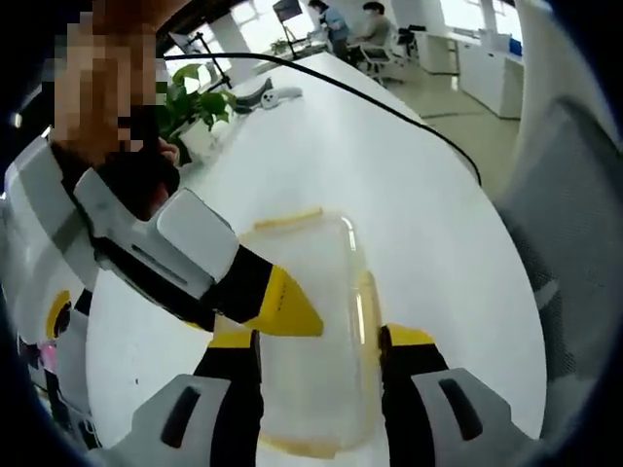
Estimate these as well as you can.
Prompt: Am I right that the white table at (409, 214) is closer to the camera than the potted plant at (190, 107), or not? (yes/no)
Response: Yes

Prompt: How far away does pixel (328, 359) sit from the point where this was shot (cm)?
Response: It's about 16.3 cm away.

Prompt: What's the camera-distance offset of pixel (338, 129) beyond pixel (390, 292) (cm)?
Response: It's 17.6 cm deeper.

Prompt: What's the depth of pixel (208, 184) in this frame (cm)?
Response: About 39.9 cm.

Prompt: How far off is pixel (208, 338) from whoever took this picture (cm)?
Response: 20.7 cm, roughly.

